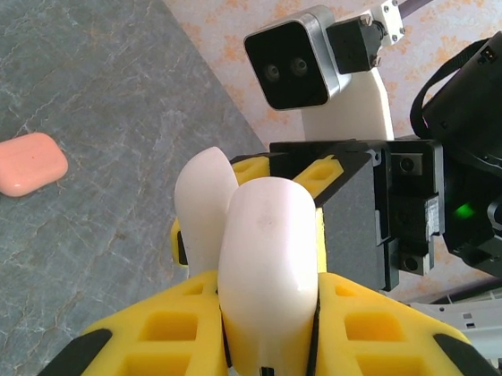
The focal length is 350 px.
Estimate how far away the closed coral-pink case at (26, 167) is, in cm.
28.2
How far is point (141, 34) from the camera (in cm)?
50.9
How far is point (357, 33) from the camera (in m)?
0.151
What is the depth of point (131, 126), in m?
0.415
